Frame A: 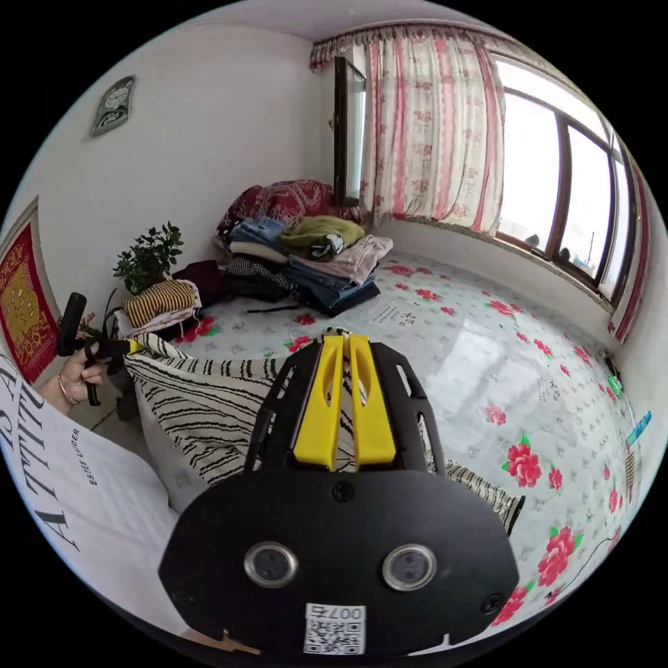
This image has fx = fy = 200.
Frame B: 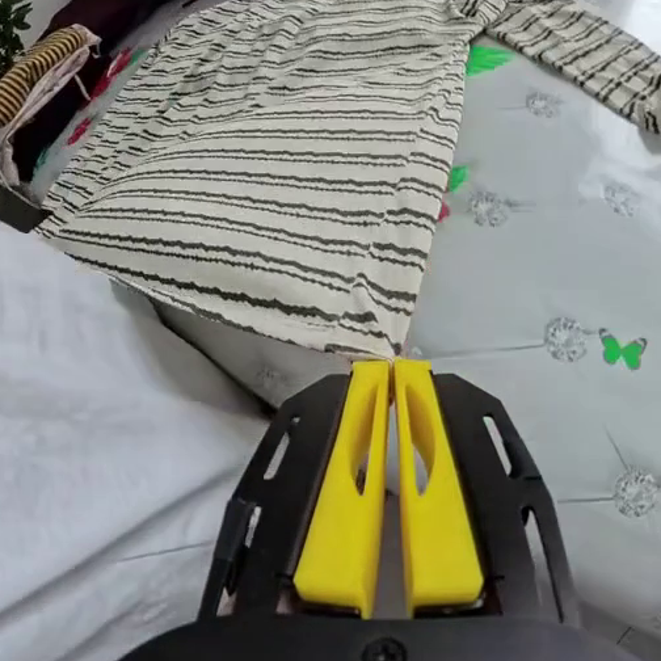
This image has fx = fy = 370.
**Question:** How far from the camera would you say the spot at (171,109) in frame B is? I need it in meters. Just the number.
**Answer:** 0.59

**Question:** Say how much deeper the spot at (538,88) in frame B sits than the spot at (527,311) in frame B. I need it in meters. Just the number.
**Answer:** 0.06

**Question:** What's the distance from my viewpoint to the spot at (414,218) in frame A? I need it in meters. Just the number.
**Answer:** 1.76

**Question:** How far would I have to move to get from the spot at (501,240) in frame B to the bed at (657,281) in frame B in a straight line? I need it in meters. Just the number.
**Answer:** 0.16

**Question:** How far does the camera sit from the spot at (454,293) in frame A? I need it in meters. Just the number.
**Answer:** 1.34

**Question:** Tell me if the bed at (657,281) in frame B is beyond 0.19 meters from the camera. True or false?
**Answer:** True.

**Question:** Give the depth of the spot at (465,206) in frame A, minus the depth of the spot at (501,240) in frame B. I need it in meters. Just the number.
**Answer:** 1.07

